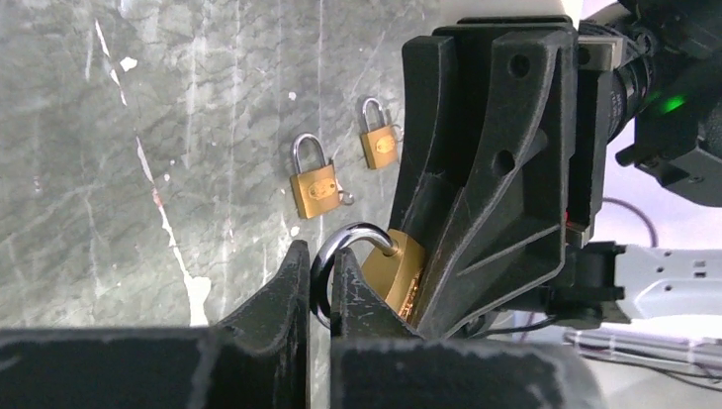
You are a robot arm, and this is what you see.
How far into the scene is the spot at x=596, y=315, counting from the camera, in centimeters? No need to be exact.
44 centimeters

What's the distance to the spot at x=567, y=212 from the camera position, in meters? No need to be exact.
0.18 meters

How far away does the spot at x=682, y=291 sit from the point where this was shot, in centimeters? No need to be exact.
39 centimeters

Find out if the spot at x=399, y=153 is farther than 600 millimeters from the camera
no

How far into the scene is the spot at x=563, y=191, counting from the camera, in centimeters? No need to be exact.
17 centimeters

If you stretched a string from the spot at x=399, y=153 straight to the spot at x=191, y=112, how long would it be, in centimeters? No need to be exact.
21 centimeters

